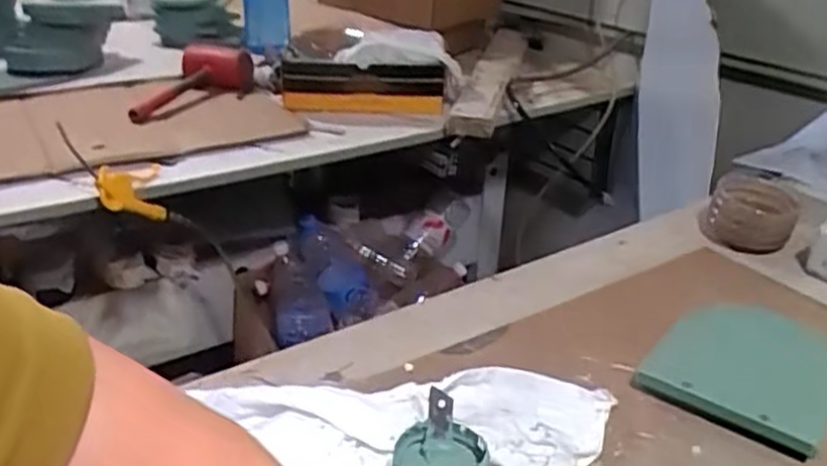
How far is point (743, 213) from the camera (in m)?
0.871
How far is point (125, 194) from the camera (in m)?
1.099
